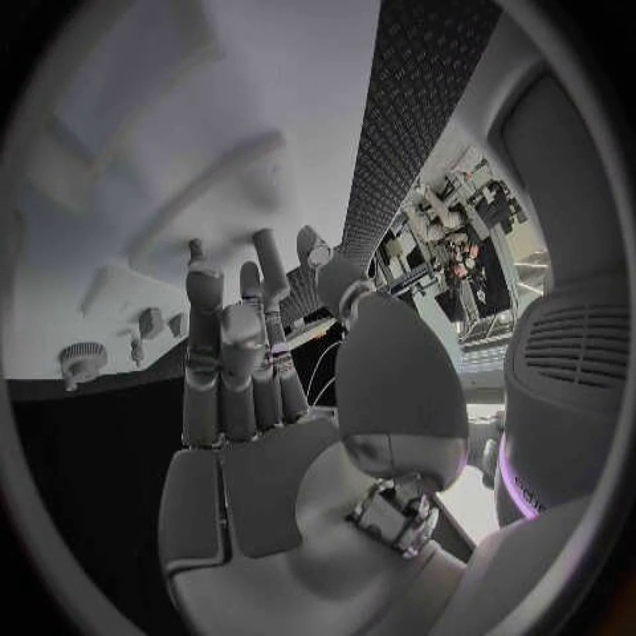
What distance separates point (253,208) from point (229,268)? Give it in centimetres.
6.1 centimetres.
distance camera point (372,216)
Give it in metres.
0.213 metres.
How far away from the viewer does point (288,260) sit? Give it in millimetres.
198 millimetres.
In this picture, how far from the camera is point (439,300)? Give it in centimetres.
253.7 centimetres.
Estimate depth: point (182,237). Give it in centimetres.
8.5 centimetres.
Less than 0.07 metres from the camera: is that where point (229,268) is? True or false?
False.
